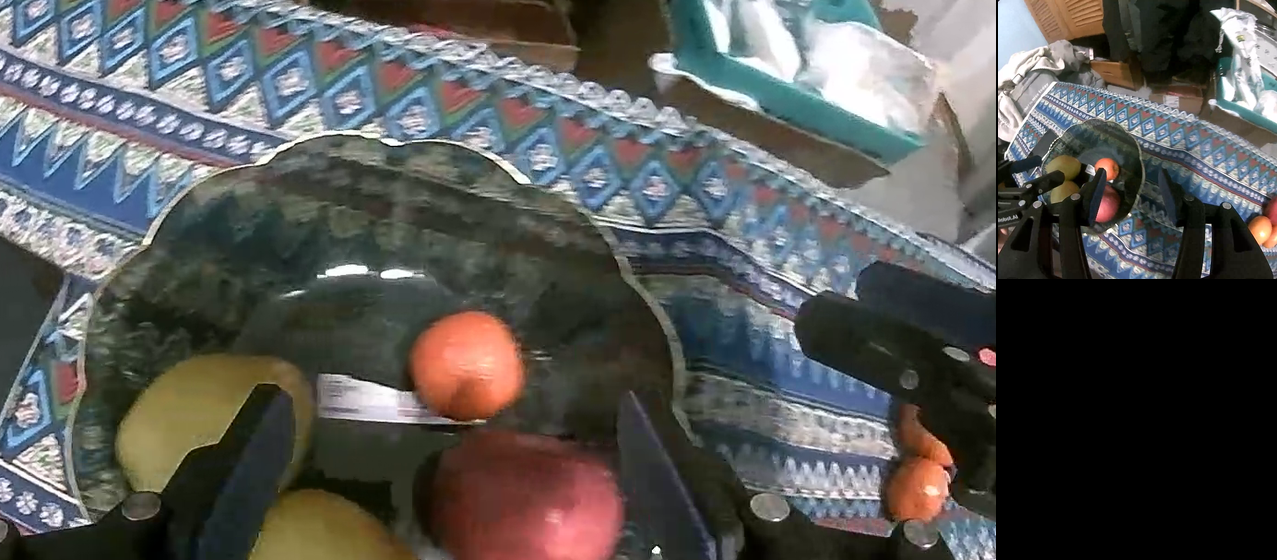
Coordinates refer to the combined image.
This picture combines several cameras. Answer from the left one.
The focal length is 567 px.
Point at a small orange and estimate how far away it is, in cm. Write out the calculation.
Position in the image: (466, 363)
Endpoints: (414, 386), (520, 348)
Apparent size = sqrt((520 - 414)**2 + (386 - 348)**2) = 113 px
Real size ~ 4.6 cm
Depth = focal length * real size / apparent size = 567 * 4.6 / 113 = 23.1 cm
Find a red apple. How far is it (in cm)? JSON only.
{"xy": [526, 512], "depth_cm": 17.5}
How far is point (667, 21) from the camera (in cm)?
48.4
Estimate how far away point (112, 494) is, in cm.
16.0
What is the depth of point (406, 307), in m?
0.264
